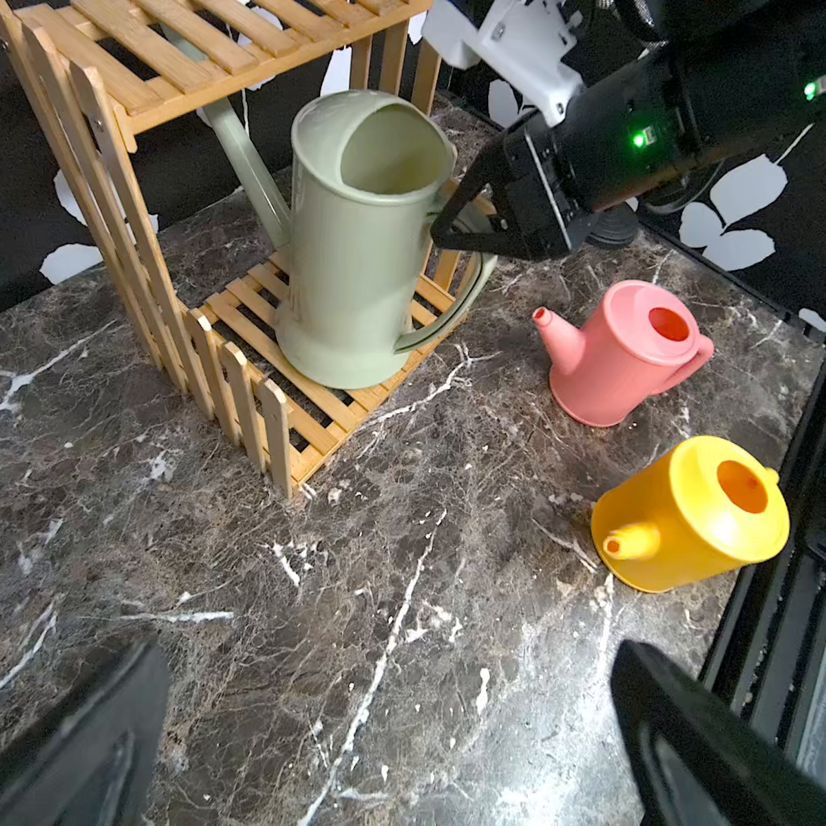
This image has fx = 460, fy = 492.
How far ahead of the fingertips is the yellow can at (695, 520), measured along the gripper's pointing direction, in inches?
8.0 inches
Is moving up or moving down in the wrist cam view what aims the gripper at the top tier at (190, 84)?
Up
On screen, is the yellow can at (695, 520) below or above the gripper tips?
Above
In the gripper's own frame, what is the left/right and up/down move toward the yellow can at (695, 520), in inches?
Right 8.9 inches and down 5.5 inches
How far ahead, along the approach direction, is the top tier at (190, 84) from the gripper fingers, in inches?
8.7 inches
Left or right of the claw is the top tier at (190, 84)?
Left
